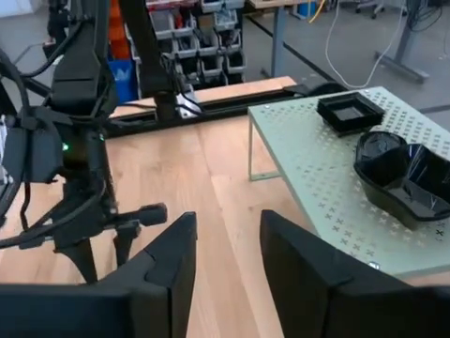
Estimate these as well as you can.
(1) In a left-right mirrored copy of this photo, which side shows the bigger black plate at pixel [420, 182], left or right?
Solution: left
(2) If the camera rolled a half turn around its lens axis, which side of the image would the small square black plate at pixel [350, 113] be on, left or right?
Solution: left
